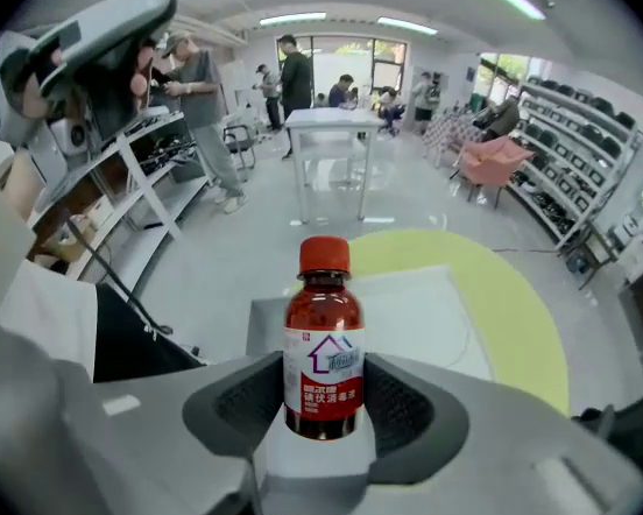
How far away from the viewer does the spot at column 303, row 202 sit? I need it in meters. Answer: 1.358 m
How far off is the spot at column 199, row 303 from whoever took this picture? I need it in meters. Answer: 1.080 m
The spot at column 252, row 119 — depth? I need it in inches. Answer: 123.9 in
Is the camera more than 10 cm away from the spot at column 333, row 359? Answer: no
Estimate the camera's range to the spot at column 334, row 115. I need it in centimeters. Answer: 103.1 cm
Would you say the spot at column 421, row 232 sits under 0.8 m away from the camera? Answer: yes
